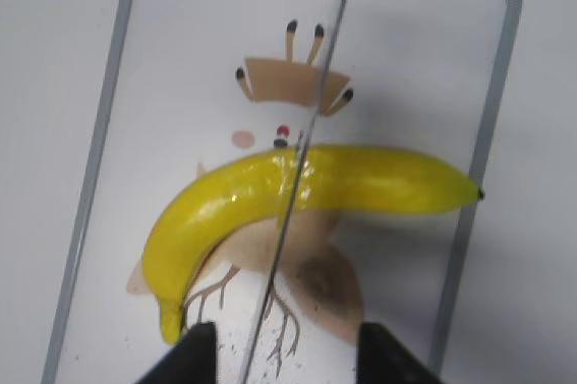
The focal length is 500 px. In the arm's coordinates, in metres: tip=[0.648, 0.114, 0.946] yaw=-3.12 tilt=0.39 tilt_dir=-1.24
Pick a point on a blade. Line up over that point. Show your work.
Blade: pixel (271, 267)
Going straight down, the gripper lands at: (317, 289)
Offset right in the picture ≈ -0.027 m
Offset up in the picture ≈ 0.012 m
Picture right, in the arm's axes = (cos(yaw), sin(yaw)) = (cos(-3.12), sin(-3.12)) = (-1.000, -0.022)
Picture up, in the arm's axes = (-sin(yaw), cos(yaw)) = (0.022, -1.000)
Move = offset right × picture right + offset up × picture up = -0.027 × (-1.000, -0.022) + 0.012 × (0.022, -1.000) = (0.027, -0.011) m
Goal = tip + move = (0.648, 0.114) + (0.027, -0.011) = (0.675, 0.103) m
Distance to move = √(0.027² + (-0.011)²) = 0.029 m
Lined up to begin with (within 0.02 m)? 0.029 ≥ 0.02, so no
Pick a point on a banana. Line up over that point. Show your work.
Banana: pixel (377, 183)
Going straight down, the gripper lands at: (317, 289)
Offset right in the picture ≈ 0.030 m
Offset up in the picture ≈ 0.057 m
Picture right, in the arm's axes = (cos(yaw), sin(yaw)) = (cos(-3.12), sin(-3.12)) = (-1.000, -0.022)
Picture up, in the arm's axes = (-sin(yaw), cos(yaw)) = (0.022, -1.000)
Move = offset right × picture right + offset up × picture up = 0.030 × (-1.000, -0.022) + 0.057 × (0.022, -1.000) = (-0.029, -0.058) m
Goal = tip + move = (0.648, 0.114) + (-0.029, -0.058) = (0.619, 0.056) m
Distance to move = √((-0.029)² + (-0.058)²) = 0.065 m
Lined up to begin with (within 0.02 m)? 0.065 ≥ 0.02, so no
